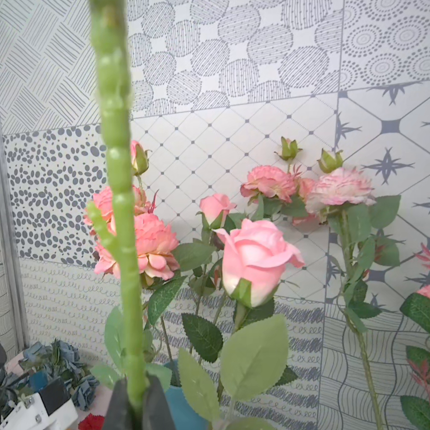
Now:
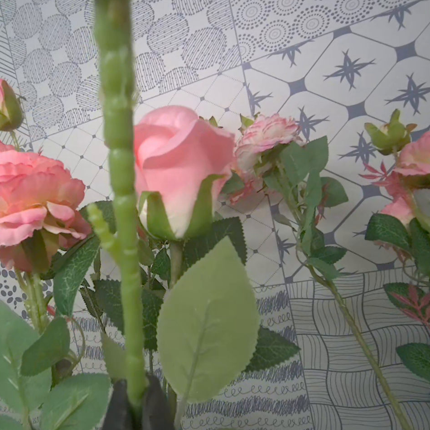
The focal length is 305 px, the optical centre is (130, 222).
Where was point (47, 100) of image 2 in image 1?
[139, 85]
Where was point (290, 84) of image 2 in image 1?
[384, 122]
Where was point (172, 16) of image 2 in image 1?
[278, 27]
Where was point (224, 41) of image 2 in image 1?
[326, 64]
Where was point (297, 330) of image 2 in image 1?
[325, 344]
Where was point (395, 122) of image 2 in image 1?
out of view
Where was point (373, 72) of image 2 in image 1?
out of view
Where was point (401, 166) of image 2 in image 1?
out of view
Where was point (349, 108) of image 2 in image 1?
out of view
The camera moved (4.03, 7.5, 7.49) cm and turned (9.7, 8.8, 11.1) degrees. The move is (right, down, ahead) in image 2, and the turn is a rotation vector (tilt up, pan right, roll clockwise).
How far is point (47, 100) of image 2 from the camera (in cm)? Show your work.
Match in image 1: (139, 85)
Lens distortion: small, but non-square pixels can throw off triangulation
Estimated depth: about 59.8 cm
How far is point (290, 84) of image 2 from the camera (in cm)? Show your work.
Match in image 1: (384, 122)
Lens distortion: small, but non-square pixels can throw off triangulation
Estimated depth: about 46.8 cm
